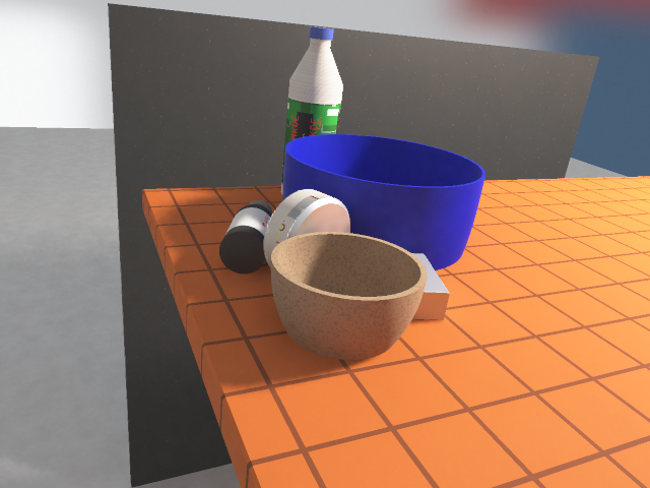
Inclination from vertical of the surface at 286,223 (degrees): 34 degrees
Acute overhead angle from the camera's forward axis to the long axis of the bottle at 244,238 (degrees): 1 degree
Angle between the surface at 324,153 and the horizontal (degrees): 89 degrees
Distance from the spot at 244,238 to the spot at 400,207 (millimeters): 150 millimetres
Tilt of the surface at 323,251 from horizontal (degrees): 83 degrees
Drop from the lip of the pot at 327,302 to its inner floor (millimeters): 53 millimetres
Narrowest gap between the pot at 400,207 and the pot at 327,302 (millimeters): 49 millimetres
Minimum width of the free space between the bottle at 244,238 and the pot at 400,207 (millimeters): 13 millimetres
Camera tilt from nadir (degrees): 67 degrees
